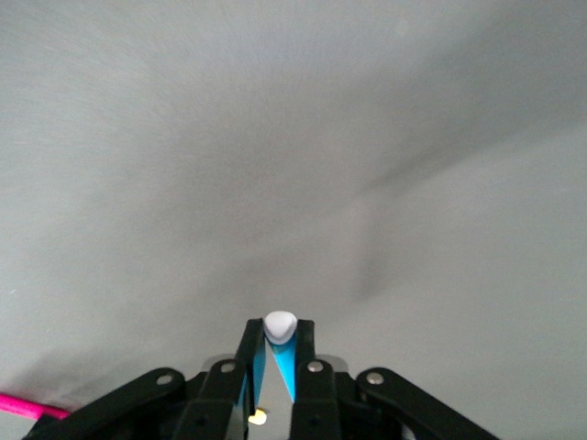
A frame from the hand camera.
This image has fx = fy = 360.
1. Tell me which of pixel column 255, row 316 and pixel column 282, row 183 is more distant from the lens.
A) pixel column 282, row 183
B) pixel column 255, row 316
B
2. the depth at pixel column 67, row 302?
A) 323mm
B) 585mm
A
3. From where this photo was taken, how far away is pixel column 28, row 366?
A) 562mm
B) 391mm
C) 271mm
B
4. Depth of pixel column 296, row 287 from the viewer?
A) 304mm
B) 163mm
C) 570mm
D) 1066mm
A
5. Which is farther from the spot the photo was taken from, pixel column 129, row 77 or pixel column 534, row 220?
A) pixel column 534, row 220
B) pixel column 129, row 77
A
6. What's the distance between pixel column 282, row 183 and pixel column 28, row 366?
A) 235mm
B) 374mm
C) 148mm
D) 93mm
B
